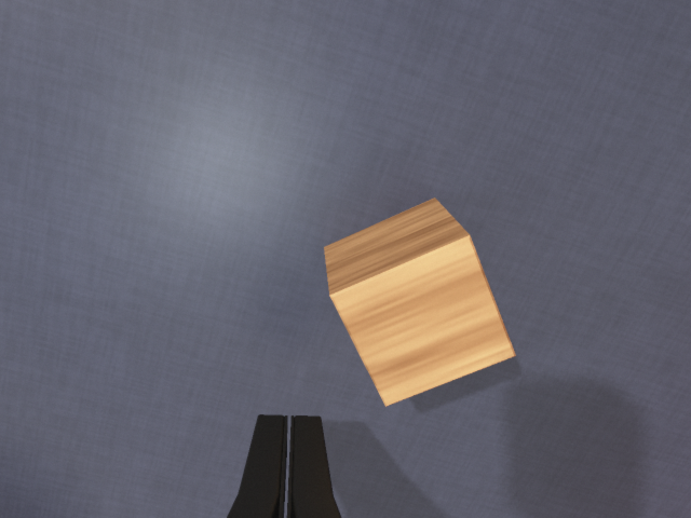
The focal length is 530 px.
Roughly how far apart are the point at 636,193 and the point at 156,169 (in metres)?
0.133

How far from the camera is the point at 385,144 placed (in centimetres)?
14.4

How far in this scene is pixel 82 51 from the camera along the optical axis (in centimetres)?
13.0

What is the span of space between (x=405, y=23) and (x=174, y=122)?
6.4 centimetres

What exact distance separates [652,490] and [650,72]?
142 millimetres

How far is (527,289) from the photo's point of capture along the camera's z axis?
0.163m

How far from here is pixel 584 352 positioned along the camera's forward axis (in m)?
0.173

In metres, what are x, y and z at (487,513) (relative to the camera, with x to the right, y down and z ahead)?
(0.050, 0.090, 0.194)

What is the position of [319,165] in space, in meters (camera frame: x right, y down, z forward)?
(-0.007, -0.025, 0.145)

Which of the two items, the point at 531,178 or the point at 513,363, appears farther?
the point at 513,363

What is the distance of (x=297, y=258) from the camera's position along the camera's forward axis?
154 mm

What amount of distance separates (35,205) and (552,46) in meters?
0.144

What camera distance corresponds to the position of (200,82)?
0.442 feet

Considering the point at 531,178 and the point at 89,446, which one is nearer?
the point at 531,178

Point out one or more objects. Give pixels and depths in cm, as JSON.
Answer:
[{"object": "block", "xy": [416, 301], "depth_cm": 12.4}]

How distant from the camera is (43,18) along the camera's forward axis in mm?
126

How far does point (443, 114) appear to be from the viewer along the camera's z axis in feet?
0.469
